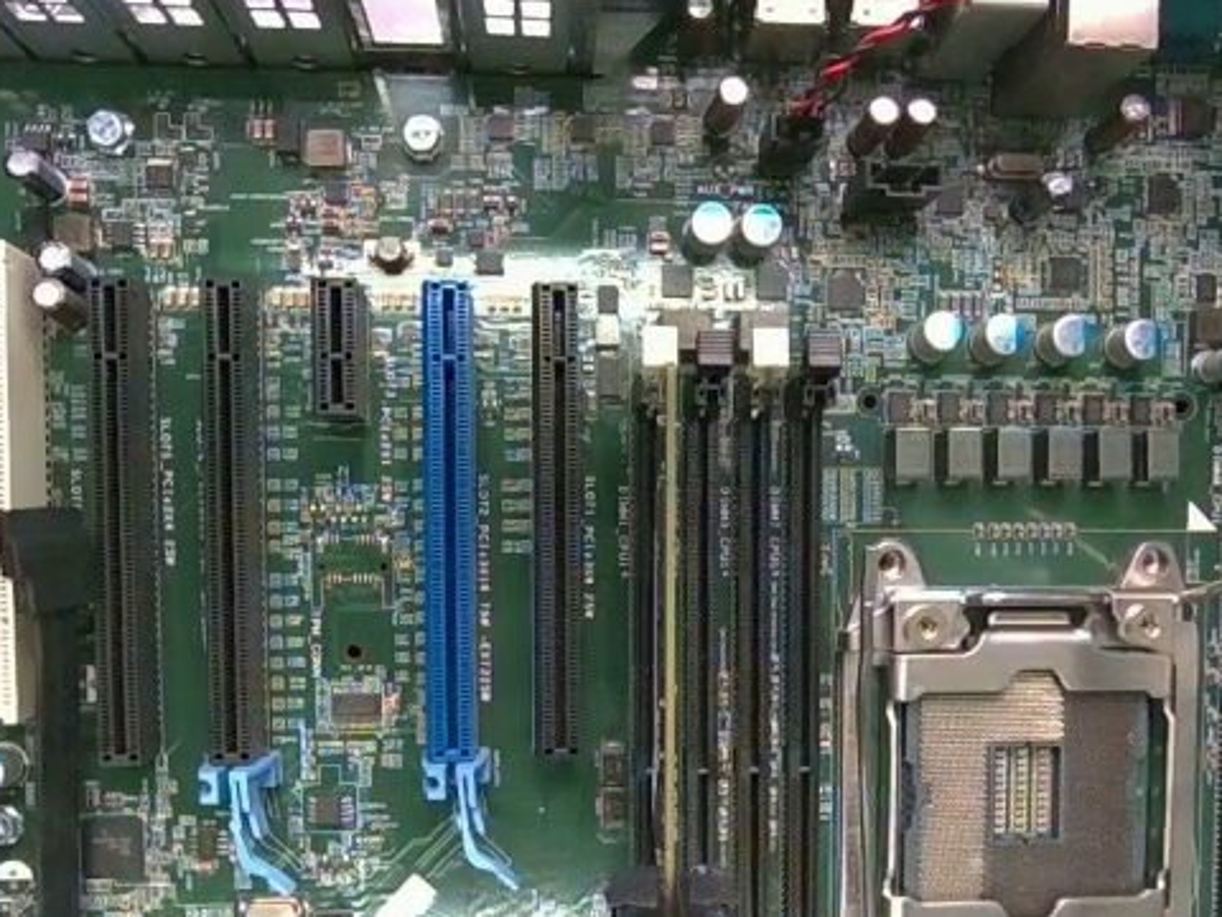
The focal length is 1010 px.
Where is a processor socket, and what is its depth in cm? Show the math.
Pixel: (1037, 711)
Opposite edges: (881, 785), (1195, 780)
Size in the image = sqrt((1195 - 881)^2 + (785 - 780)^2) = 314 px
True size ≈ 6.8 cm
Depth = focal length * true size / size in the image = 1010 * 6.8 / 314 = 21.9 cm
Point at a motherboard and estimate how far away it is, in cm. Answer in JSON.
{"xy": [596, 480], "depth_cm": 19.8}
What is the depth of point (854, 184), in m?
0.193
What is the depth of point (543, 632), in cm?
19.6
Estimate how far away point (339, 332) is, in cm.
18.7
